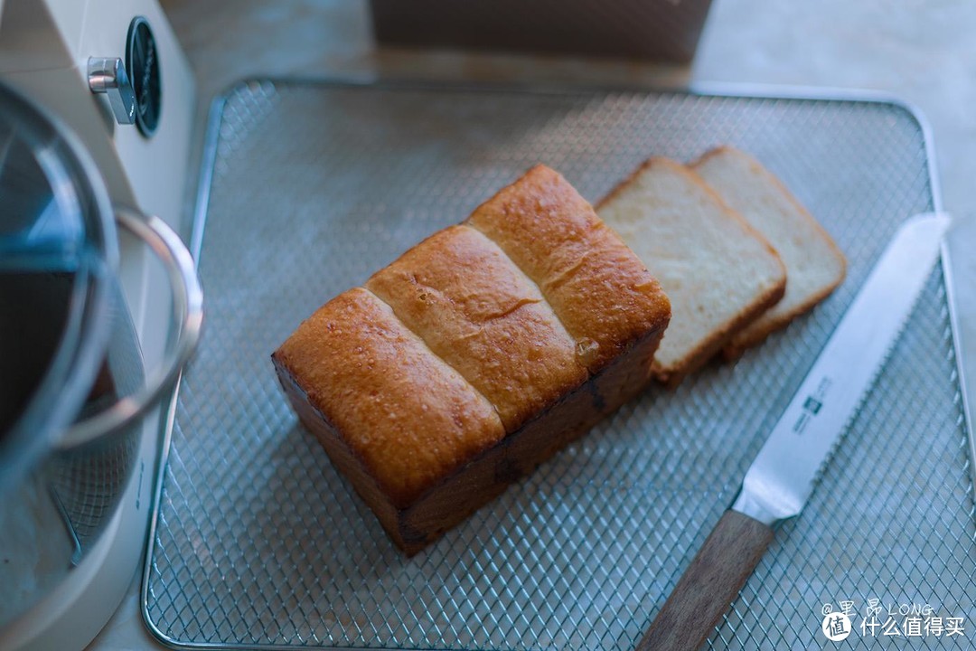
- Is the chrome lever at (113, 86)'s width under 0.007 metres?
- No
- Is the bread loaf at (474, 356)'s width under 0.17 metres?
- Yes
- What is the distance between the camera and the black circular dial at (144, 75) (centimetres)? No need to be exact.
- About 66 centimetres
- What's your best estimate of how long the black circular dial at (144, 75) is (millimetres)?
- About 61 millimetres
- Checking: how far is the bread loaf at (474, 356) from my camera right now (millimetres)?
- About 581 millimetres
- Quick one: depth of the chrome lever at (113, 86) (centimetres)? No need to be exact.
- About 60 centimetres
